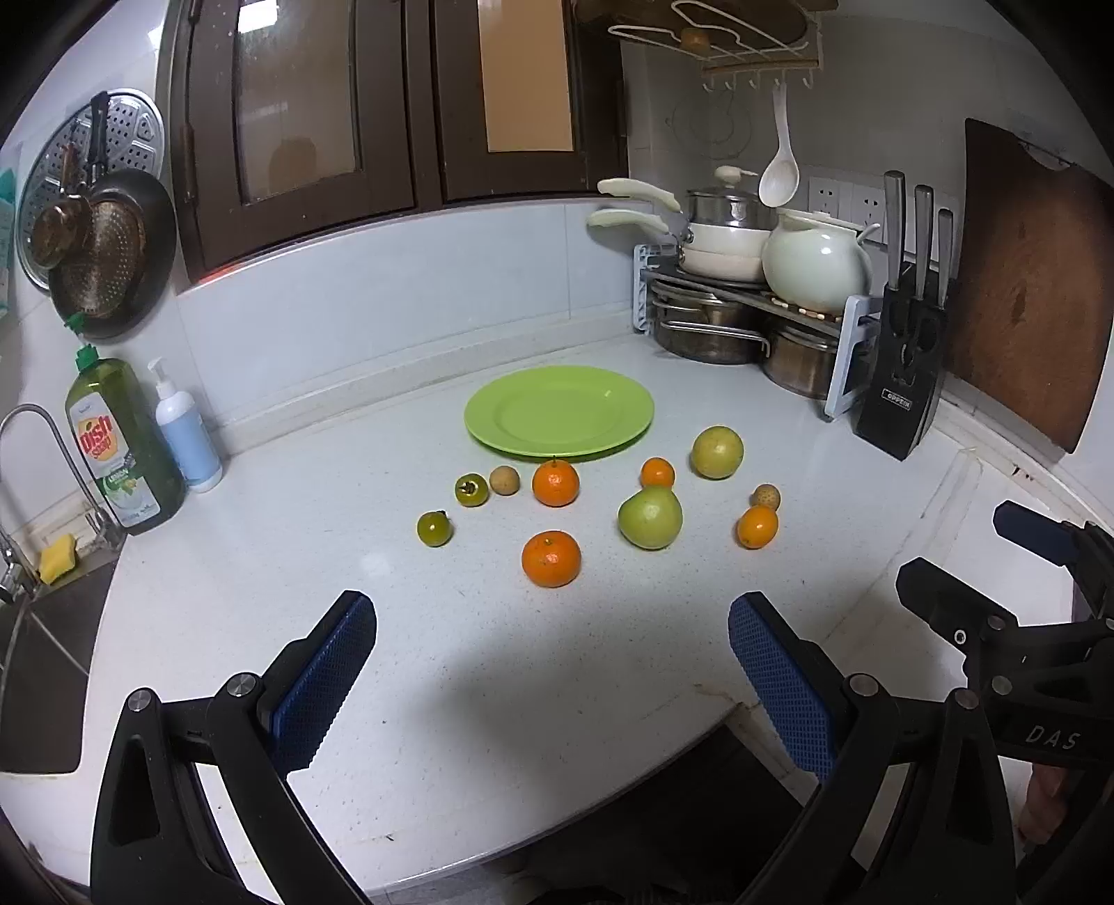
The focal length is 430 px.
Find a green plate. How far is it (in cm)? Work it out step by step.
Pixel: (560, 411)
Edge pixels: (464, 412), (654, 412)
Size in the image = 654 − 464 = 190 px
Physical size ≈ 21.9 cm
Depth = focal length × physical size / size in the image = 430 × 21.9 / 190 = 49.6 cm
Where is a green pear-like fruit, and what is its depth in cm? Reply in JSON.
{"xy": [650, 517], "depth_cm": 30.7}
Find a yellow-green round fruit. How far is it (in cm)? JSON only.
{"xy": [718, 452], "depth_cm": 37.3}
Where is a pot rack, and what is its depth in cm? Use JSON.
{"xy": [859, 337], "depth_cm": 40.9}
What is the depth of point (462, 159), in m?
0.521
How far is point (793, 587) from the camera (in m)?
0.284
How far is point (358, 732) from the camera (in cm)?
21.2
